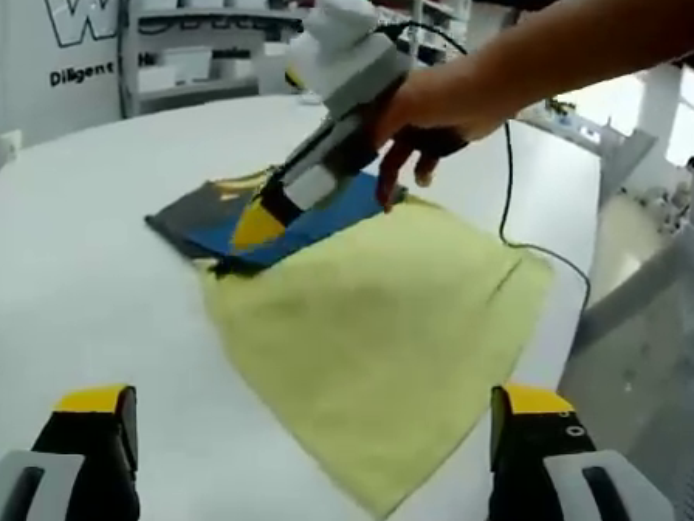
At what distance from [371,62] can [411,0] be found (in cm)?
414.7

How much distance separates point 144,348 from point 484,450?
10.05 inches

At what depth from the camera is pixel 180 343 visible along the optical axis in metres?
0.221

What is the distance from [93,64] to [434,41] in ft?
12.624

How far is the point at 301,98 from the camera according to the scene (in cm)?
108.3

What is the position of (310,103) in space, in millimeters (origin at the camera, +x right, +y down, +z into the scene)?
(-124, -566, 1088)

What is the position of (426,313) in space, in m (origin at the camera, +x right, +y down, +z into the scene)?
(0.072, 0.048, 0.286)

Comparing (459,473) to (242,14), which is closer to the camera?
(459,473)

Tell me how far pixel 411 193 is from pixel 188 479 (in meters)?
0.471

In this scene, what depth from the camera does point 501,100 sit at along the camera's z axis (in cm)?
18.1

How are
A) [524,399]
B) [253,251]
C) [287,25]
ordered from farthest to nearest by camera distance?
1. [287,25]
2. [253,251]
3. [524,399]

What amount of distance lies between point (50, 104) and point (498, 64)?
2700 mm

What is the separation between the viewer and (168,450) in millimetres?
153

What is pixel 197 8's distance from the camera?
1472 millimetres

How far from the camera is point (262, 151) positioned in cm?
59.3

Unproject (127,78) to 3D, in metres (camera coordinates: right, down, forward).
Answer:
(-1.439, -1.207, 1.581)

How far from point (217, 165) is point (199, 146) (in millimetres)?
131

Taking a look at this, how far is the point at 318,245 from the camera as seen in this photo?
35.0 cm

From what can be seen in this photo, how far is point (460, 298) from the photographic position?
308mm

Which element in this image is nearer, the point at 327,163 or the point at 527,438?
the point at 527,438

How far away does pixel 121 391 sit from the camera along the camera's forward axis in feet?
0.273

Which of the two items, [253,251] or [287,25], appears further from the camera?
[287,25]

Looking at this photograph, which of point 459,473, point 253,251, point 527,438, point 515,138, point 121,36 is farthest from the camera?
point 121,36
